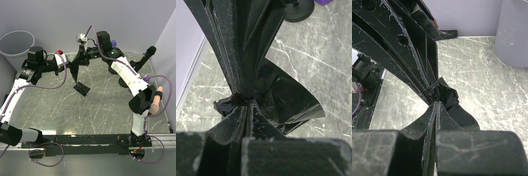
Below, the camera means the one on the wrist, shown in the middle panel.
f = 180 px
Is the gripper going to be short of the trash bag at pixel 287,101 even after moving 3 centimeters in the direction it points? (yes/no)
No.
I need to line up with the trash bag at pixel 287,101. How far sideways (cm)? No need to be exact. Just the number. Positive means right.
+4
